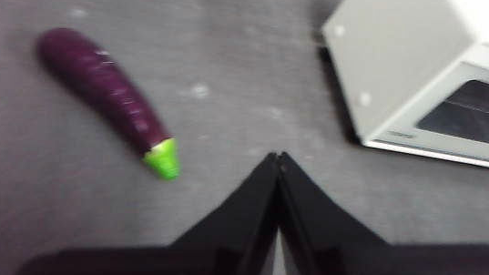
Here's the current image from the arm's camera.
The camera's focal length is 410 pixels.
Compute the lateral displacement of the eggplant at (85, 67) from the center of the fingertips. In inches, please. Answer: left: 6.4 inches
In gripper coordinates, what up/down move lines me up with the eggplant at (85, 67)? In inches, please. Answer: down: 1.6 inches
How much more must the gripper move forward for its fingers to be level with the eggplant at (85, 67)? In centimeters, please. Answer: 22.8 centimeters
